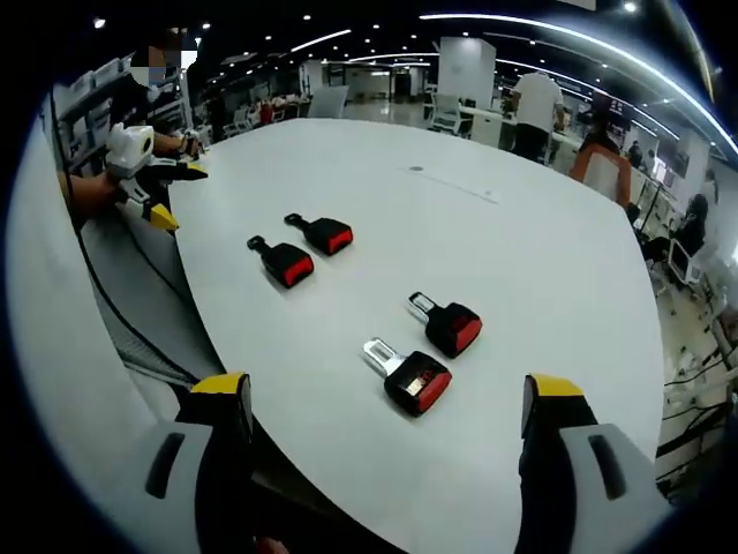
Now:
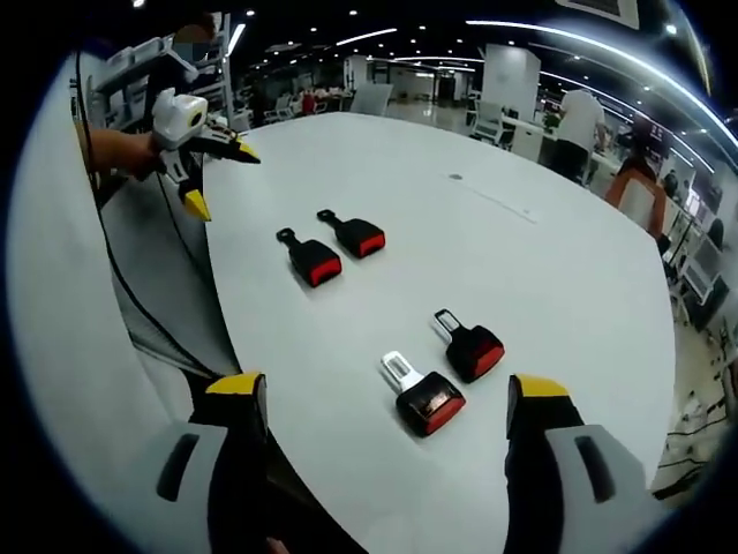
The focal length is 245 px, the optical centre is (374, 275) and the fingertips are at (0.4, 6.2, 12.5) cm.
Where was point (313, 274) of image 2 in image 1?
[286, 275]
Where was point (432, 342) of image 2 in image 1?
[410, 324]
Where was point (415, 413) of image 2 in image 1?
[405, 394]
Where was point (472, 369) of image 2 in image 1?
[453, 344]
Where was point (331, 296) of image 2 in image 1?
[306, 294]
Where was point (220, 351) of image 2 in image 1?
[206, 360]
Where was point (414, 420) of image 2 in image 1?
[405, 400]
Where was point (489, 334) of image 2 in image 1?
[464, 309]
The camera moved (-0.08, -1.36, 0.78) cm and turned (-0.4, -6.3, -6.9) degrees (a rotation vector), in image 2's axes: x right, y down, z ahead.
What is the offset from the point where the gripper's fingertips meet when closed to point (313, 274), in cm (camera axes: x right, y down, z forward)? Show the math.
Same point in image 1: (286, 275)
Lens distortion: small
Corrected for the turn = (286, 275) rotated by (0.4, 6.3, 6.9) degrees = (316, 265)
Parallax in y = 265 - 274 = -9 px, too small to triangulate
Depth ≈ 30.9 cm
Right of the camera ≈ -7.9 cm
Down from the camera ≈ -0.2 cm
Offset = (right, down, depth) - fingertips = (-7.9, -0.2, 30.9) - (0.4, 6.2, 12.5) = (-8.3, -6.4, 18.4) cm
Between the fingers? no
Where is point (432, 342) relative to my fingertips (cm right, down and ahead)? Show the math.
Same point in image 1: (410, 324)
Lens distortion: too large to triangulate
Depth ≈ 26.3 cm
Right of the camera ≈ 6.6 cm
Down from the camera ≈ 7.5 cm
Offset = (right, down, depth) - fingertips = (6.6, 7.5, 26.3) - (0.4, 6.2, 12.5) = (6.2, 1.3, 13.8) cm
Between the fingers? no
